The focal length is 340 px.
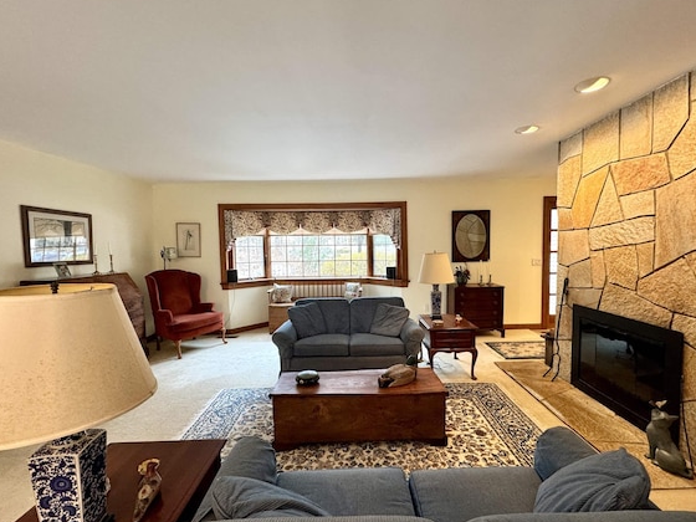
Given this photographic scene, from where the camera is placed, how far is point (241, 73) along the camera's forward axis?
2.10m

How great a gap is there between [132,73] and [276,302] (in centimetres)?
409

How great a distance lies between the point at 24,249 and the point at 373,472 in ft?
13.1

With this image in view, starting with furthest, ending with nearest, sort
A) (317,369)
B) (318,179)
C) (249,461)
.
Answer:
(318,179) → (317,369) → (249,461)

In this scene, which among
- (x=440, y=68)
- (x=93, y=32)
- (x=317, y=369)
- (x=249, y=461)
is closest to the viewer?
(x=249, y=461)

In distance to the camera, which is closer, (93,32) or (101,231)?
(93,32)

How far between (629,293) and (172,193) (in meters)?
6.11

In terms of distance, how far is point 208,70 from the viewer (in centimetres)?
206

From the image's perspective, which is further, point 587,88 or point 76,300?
point 587,88

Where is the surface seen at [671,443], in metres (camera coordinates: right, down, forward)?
(2.08, 1.17, 2.10)

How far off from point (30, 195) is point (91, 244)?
0.92m

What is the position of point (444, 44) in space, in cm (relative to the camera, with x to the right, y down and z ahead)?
(50, -112, 179)

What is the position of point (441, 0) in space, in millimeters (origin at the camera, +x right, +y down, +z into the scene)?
(404, -1110, 1487)

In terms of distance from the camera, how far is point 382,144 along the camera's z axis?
3.52m

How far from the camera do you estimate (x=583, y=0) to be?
1.48 m

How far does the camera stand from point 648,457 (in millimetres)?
2205

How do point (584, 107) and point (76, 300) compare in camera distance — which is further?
point (584, 107)

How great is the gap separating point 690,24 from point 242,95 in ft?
8.14

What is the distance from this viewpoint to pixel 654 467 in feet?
6.97

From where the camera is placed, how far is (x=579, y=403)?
301 centimetres

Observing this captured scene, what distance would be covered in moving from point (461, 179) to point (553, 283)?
7.58 ft

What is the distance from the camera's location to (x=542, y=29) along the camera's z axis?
5.46 feet

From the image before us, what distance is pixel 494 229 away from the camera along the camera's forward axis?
5.55 metres
